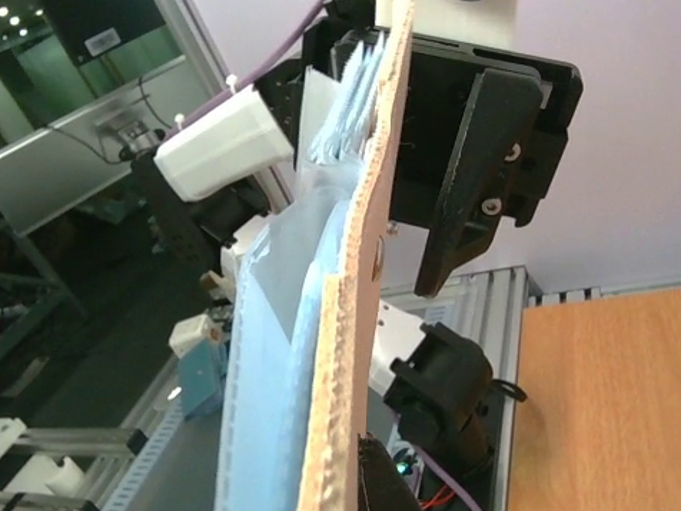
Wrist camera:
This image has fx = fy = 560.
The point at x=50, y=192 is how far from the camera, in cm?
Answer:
84.6cm from the camera.
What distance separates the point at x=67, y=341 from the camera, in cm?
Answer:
The depth is 332.1cm.
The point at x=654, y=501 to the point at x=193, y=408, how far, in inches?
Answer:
Approximately 21.8in.
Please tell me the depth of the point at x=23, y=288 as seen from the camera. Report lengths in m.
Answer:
About 3.418m.
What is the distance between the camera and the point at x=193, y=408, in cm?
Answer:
Close to 76.6cm.
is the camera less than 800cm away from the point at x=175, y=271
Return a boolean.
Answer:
true
